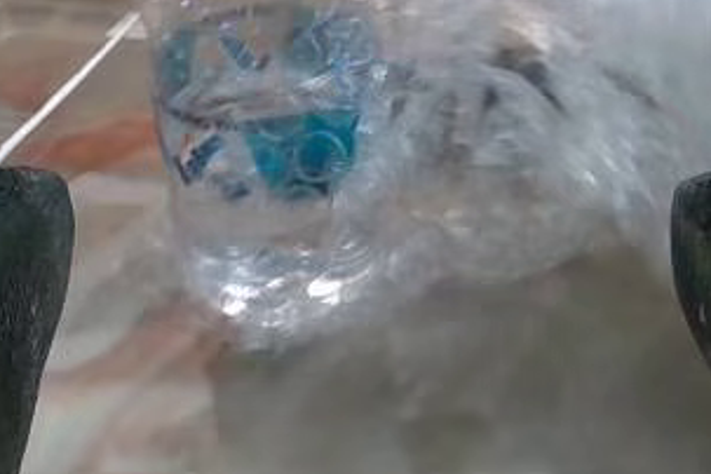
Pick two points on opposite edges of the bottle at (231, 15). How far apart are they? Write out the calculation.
True size ≈ 4.7 cm
Opposite edges: (144, 20), (367, 8)
Size in pixels = √((367 - 144)² + (20 - 8)²) = 223 px
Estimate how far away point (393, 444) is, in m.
0.205
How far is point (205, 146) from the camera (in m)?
0.204
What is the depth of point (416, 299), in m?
0.237
